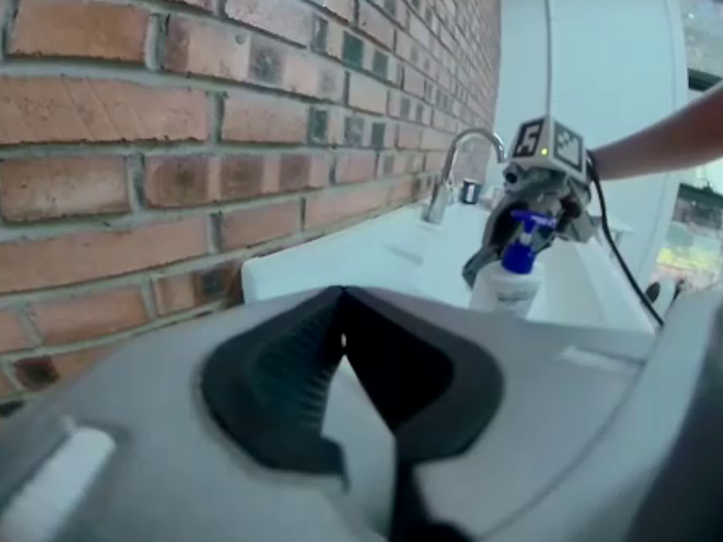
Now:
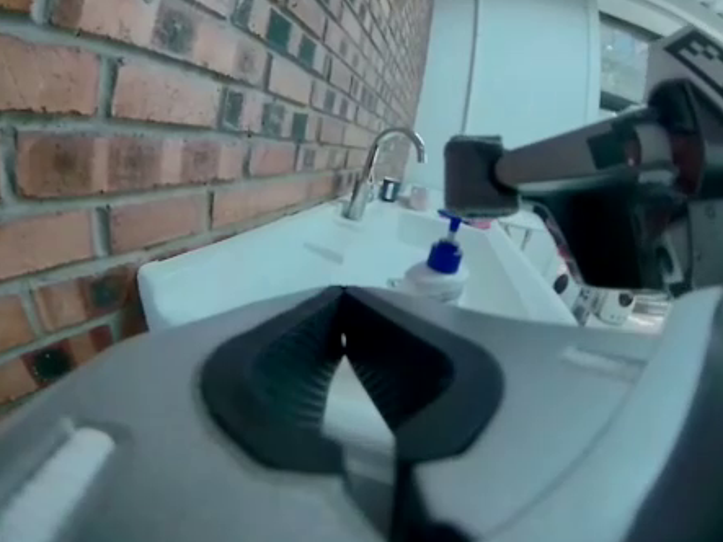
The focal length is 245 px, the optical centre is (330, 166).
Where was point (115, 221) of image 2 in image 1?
[225, 224]
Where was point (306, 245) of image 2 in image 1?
[386, 247]
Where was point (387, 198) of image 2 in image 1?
[468, 200]
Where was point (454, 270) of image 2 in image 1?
[528, 270]
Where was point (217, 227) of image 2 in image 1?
[308, 229]
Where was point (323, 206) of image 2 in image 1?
[403, 209]
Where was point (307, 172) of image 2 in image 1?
[387, 177]
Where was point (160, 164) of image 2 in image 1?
[262, 176]
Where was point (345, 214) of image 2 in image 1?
[424, 217]
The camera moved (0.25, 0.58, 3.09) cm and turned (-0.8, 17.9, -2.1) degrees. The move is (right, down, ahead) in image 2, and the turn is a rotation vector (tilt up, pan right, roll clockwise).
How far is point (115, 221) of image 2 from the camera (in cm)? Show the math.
Match in image 1: (225, 224)
Lens distortion: too large to triangulate
Estimated depth ≈ 17.5 cm
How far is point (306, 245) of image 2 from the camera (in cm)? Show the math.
Match in image 1: (386, 247)
Lens distortion: small
Corrected for the turn = (386, 247) rotated by (0.8, -17.9, 2.1) degrees = (306, 242)
Parallax in y = 242 − 245 = -3 px, too small to triangulate
Estimated depth ≈ 43.8 cm
